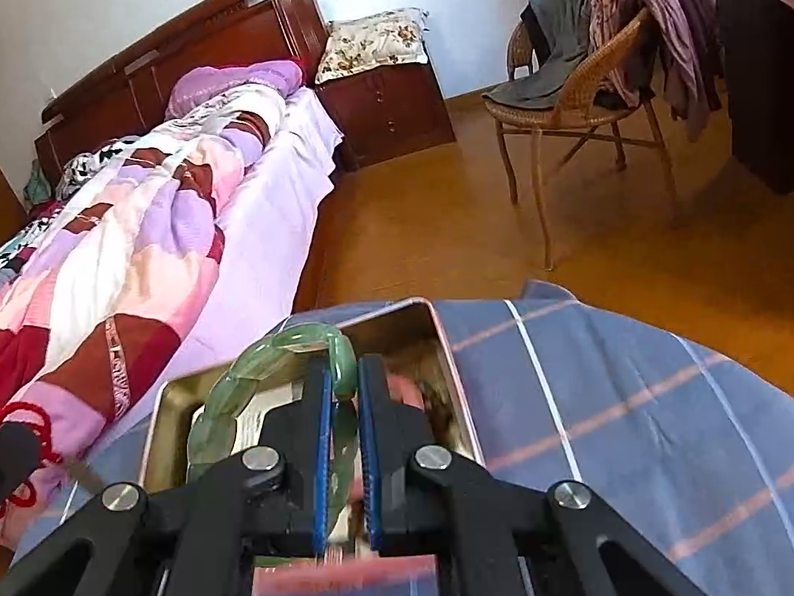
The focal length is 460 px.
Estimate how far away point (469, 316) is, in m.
0.30
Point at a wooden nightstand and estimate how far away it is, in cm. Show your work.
Position in the image: (390, 109)
Opposite edges: (339, 126), (442, 96)
Apparent size = √((442 − 339)² + (126 − 96)²) = 107 px
Real size ≈ 47.9 cm
Depth = focal length × real size / apparent size = 460 × 47.9 / 107 = 205.9 cm
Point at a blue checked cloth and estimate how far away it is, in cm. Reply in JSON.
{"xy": [623, 407], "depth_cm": 19.7}
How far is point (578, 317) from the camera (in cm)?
25.5
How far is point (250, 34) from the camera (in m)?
1.96
